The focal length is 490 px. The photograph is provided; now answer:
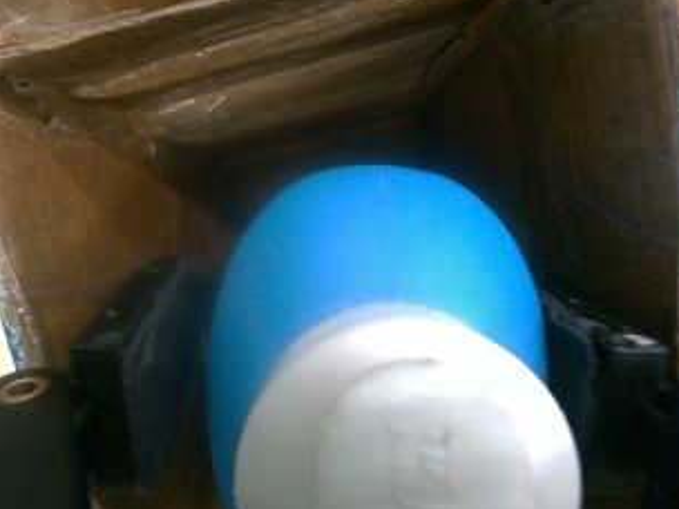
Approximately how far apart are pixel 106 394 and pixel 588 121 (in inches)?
3.48

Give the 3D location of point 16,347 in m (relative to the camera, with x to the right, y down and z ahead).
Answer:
(-0.047, 0.014, 0.067)

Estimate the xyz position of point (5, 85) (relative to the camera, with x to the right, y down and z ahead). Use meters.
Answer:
(-0.058, -0.029, 0.078)

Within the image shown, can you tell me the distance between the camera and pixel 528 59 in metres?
0.102

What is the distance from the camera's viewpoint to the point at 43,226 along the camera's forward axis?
0.261 feet

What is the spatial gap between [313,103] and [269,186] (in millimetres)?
81

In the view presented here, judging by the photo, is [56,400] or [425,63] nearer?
[56,400]

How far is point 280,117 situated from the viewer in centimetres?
15.3

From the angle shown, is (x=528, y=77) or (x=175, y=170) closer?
(x=528, y=77)

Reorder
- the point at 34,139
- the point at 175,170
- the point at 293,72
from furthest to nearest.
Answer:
1. the point at 175,170
2. the point at 293,72
3. the point at 34,139

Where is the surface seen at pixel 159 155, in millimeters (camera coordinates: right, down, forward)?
(-53, -29, 138)

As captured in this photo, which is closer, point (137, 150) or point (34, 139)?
point (34, 139)

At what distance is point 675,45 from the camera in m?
0.067

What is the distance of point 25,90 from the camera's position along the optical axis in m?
0.082

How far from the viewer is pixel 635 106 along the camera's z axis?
0.075m

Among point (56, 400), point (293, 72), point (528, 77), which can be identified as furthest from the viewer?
point (293, 72)

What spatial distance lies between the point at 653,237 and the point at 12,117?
0.346ft

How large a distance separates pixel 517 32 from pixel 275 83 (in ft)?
0.195

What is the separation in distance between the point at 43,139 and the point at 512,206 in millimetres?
108

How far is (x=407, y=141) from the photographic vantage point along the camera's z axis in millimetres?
219

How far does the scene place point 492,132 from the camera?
5.15 inches

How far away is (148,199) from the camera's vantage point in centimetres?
12.4

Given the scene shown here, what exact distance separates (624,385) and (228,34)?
0.087 m
